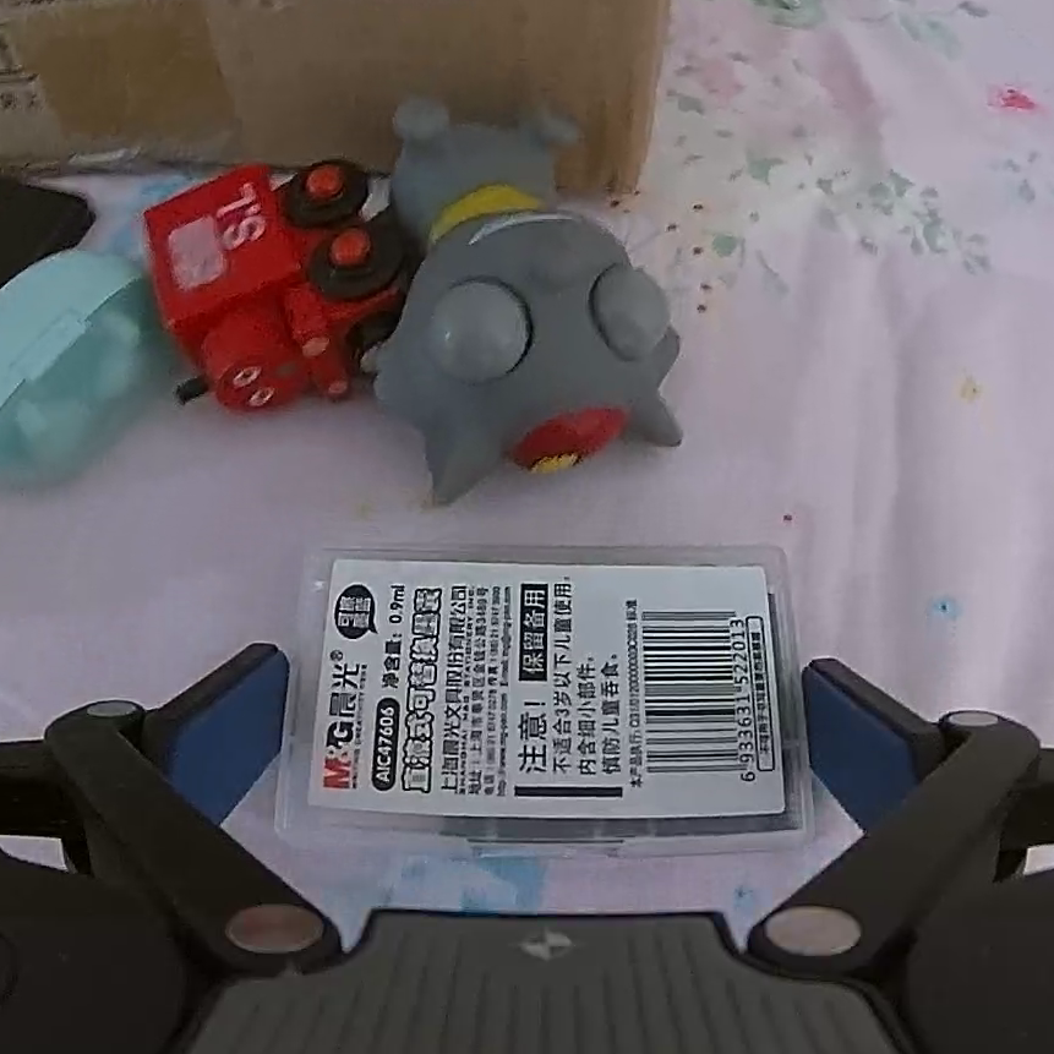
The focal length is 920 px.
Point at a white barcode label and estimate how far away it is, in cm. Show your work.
Location: (546, 693)
Endpoints: (317, 685), (779, 694)
Apparent span = sqrt((779 - 317)**2 + (694 - 685)**2) = 462 px
Real span ~ 7.9 cm
Depth = focal length * real span / apparent span = 920 * 7.9 / 462 = 15.7 cm
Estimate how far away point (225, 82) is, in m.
0.19
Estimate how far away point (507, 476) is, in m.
0.18
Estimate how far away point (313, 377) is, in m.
0.18
